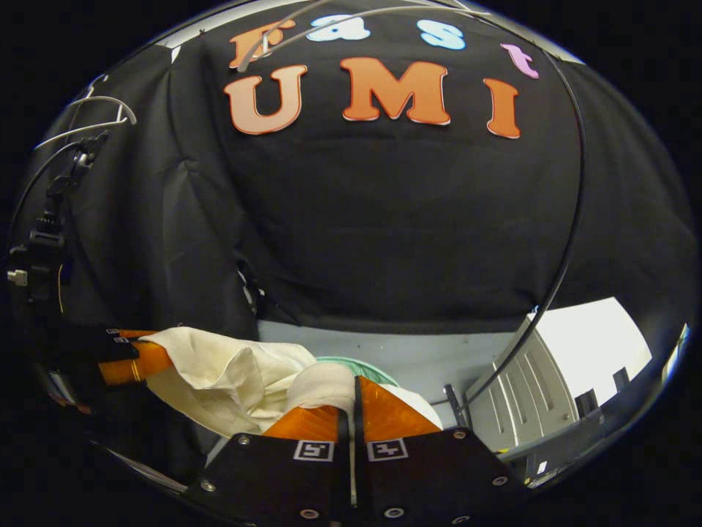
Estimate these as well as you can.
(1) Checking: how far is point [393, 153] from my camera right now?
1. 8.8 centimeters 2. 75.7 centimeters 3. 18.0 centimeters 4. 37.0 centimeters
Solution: 2
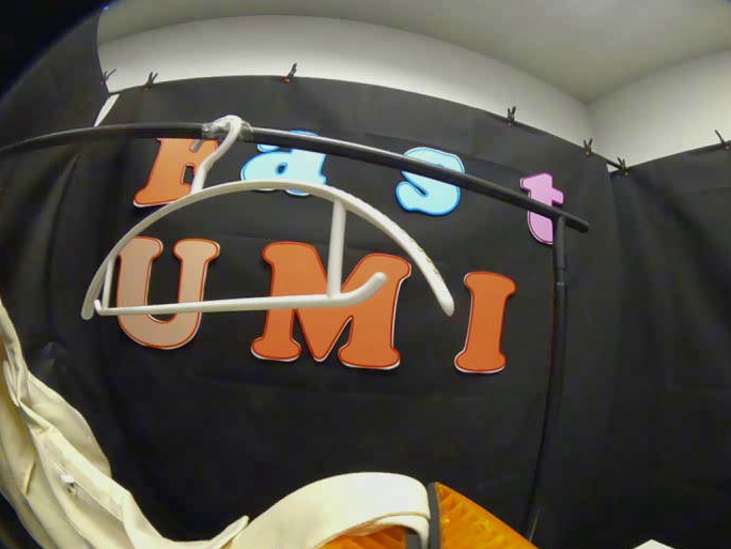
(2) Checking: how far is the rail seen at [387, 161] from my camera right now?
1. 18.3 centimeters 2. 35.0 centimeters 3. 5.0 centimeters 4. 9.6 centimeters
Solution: 2
